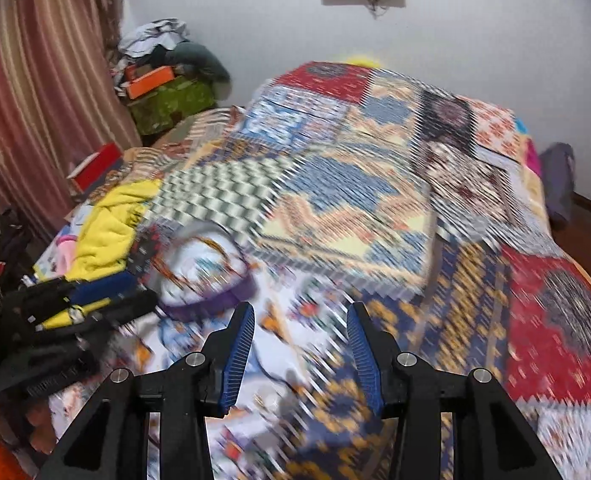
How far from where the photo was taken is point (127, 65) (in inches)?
45.05

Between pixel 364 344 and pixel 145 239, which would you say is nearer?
pixel 364 344

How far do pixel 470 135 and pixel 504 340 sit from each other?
19.82 inches

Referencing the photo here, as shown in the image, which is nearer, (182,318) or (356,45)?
(182,318)

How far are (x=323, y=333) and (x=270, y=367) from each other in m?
0.052

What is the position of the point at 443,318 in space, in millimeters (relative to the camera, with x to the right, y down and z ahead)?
(123, 65, 186)

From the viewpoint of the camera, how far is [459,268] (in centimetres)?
19.8

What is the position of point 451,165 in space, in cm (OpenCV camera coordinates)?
(31.3, -15.1, 44.2)

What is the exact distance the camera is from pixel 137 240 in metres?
0.342

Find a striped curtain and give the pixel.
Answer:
[30,114]

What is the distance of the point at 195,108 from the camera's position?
1.441m

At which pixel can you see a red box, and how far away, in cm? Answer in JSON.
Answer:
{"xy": [93, 169], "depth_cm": 89.8}

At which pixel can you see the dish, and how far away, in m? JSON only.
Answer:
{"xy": [217, 299], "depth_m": 0.210}

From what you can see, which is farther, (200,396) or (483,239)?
(483,239)

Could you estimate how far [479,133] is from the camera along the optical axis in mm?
462

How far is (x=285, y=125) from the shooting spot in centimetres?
54.4

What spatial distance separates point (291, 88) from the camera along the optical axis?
57.9cm

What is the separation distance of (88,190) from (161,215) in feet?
3.128

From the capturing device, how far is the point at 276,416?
6.42 inches

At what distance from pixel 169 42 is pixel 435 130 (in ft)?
4.969
